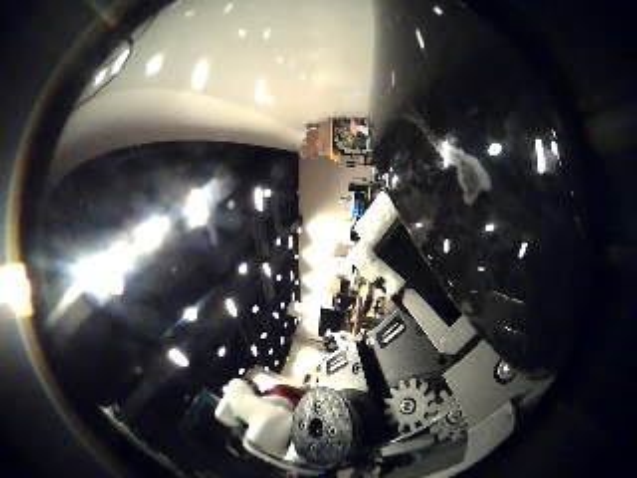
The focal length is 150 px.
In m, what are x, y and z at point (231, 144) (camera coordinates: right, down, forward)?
(-2.070, -2.213, 2.984)

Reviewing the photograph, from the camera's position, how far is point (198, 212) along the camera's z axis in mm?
2567

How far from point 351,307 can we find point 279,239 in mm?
3880

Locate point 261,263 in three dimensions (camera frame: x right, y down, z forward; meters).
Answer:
(-1.796, 0.906, 4.658)

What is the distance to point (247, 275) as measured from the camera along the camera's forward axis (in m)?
4.132

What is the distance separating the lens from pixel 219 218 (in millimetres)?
3099

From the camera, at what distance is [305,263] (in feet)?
20.717

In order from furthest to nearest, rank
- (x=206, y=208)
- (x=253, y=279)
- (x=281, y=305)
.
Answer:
(x=281, y=305) > (x=253, y=279) > (x=206, y=208)

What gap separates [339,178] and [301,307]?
577.2 centimetres

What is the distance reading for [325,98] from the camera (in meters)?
1.082

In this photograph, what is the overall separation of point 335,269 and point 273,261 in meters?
2.349

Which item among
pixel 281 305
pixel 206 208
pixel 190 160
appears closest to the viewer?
pixel 190 160

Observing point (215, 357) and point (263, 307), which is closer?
point (215, 357)

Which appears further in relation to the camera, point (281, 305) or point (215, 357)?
point (281, 305)

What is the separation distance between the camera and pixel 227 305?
10.874 feet

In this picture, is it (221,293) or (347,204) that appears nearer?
(221,293)

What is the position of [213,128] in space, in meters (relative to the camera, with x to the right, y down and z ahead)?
(-1.653, -1.717, 1.761)

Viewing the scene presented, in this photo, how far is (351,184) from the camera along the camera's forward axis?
15.475 feet

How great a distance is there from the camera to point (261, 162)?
402.7cm

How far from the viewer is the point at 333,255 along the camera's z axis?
5749 mm

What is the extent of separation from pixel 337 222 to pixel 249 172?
3355 millimetres

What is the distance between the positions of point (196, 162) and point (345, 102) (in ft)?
9.724

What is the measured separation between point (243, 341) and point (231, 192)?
15.081 feet
